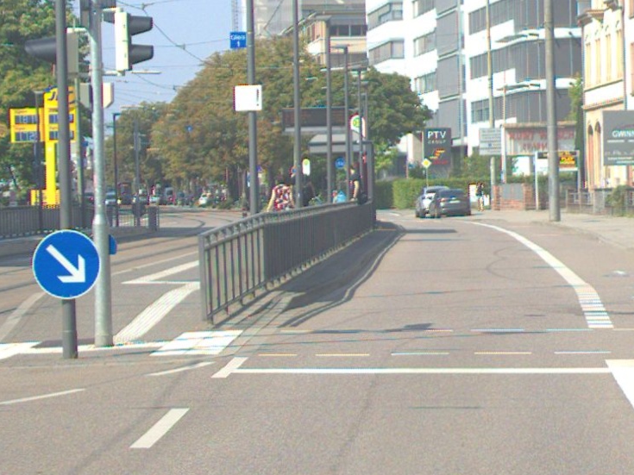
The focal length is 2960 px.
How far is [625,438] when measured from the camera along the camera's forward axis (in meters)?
18.2

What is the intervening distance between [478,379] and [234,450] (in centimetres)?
619

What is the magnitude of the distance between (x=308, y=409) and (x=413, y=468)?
4256 mm

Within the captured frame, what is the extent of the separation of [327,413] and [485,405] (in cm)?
133

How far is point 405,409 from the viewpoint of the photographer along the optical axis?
810 inches

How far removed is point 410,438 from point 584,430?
1370 millimetres

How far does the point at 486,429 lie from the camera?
747 inches

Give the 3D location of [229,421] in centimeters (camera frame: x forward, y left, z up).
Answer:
(1972, 58, -121)

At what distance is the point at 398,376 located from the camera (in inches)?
945

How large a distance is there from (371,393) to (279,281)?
40.7ft

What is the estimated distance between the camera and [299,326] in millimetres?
31614

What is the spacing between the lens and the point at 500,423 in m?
19.3

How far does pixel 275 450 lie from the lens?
17.5 metres

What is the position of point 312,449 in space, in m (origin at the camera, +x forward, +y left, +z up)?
(17.55, 0.02, -1.25)

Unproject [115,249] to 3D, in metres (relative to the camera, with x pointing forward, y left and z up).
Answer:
(26.00, 1.76, -0.10)

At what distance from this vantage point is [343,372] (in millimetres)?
24453

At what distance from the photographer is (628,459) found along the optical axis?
17.0 m

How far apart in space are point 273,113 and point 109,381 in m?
13.3
